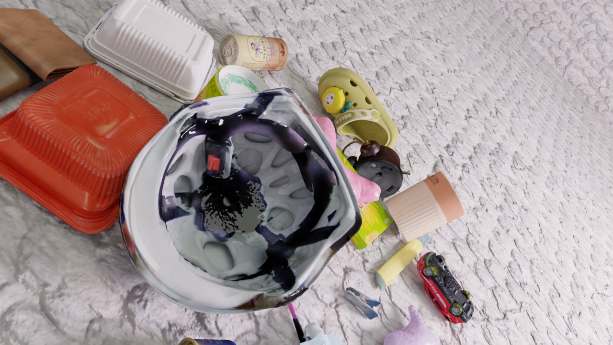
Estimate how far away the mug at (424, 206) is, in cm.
74.5
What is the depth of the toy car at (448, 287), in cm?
71.1
